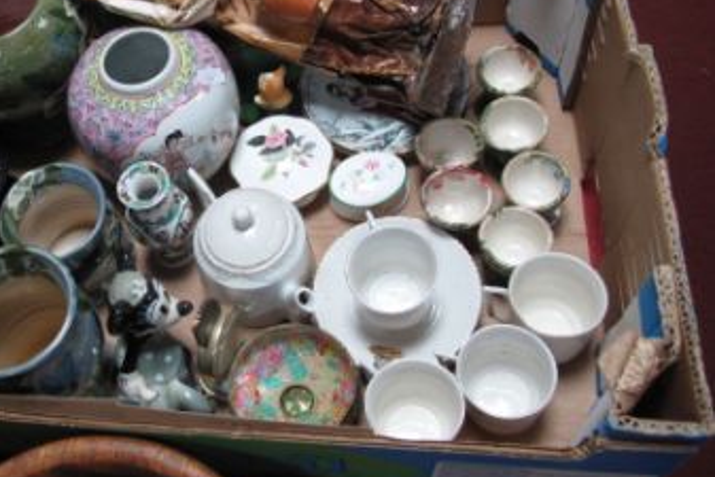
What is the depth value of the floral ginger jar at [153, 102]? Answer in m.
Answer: About 0.852m.
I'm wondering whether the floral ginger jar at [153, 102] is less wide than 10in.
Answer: Yes.
